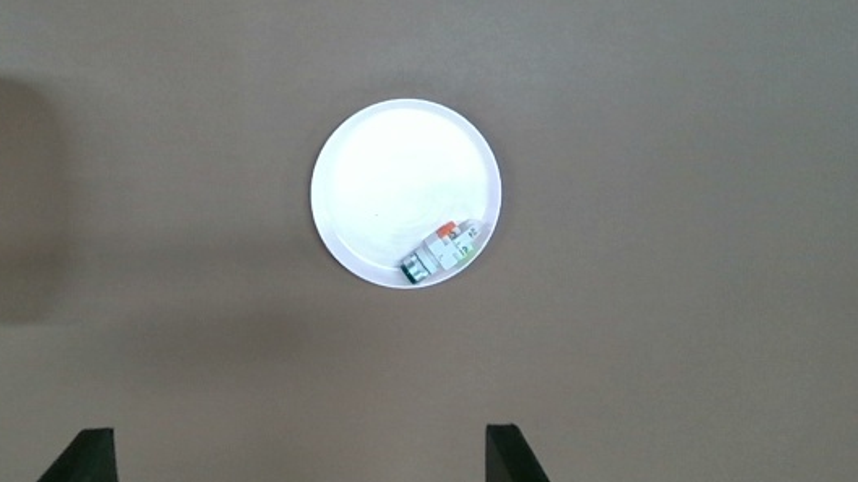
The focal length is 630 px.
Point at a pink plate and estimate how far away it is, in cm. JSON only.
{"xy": [386, 177], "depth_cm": 62.4}
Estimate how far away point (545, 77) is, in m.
0.61
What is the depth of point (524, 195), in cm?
62.4
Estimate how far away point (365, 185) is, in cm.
62.5
